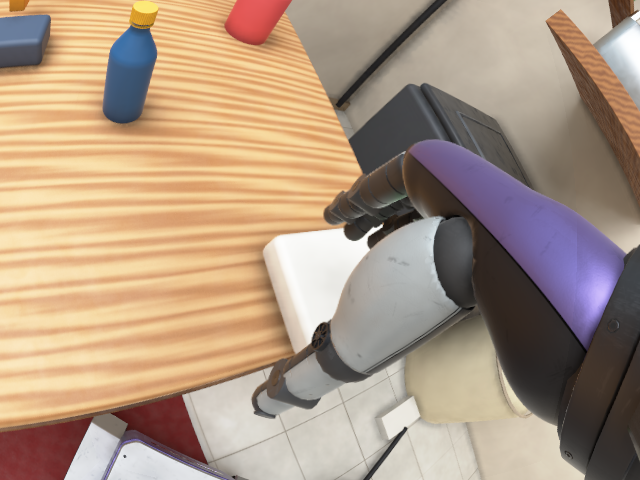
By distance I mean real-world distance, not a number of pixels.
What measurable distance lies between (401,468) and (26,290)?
1.630 metres

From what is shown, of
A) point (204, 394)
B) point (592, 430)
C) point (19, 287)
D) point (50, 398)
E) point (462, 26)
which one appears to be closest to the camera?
point (592, 430)

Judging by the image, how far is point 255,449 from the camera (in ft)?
3.287

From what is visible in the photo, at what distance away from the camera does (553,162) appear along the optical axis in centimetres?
118.0

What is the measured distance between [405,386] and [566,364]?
162.3 centimetres

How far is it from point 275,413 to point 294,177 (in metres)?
0.403

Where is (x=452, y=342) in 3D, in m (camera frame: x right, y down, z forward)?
(0.609, 0.471, 1.372)

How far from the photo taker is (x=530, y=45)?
1138 millimetres

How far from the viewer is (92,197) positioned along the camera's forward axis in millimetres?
340

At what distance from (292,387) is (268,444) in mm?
1091

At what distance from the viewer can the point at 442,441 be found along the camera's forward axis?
148.2 cm

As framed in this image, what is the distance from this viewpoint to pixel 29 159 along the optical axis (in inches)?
11.78

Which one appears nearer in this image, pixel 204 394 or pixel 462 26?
pixel 204 394

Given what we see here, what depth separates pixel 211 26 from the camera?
1.955 feet

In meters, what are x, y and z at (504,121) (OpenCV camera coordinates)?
(0.890, -0.572, 1.336)

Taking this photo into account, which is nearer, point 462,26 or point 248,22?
point 248,22

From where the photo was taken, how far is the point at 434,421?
4.689ft

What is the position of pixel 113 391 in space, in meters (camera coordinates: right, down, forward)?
(-0.220, 0.162, 0.275)

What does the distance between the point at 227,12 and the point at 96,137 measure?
1.680 feet

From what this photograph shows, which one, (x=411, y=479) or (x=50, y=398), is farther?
(x=411, y=479)

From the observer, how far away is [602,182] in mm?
1010

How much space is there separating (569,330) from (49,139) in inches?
20.87

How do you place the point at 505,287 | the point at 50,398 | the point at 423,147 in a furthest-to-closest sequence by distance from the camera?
the point at 50,398 → the point at 423,147 → the point at 505,287
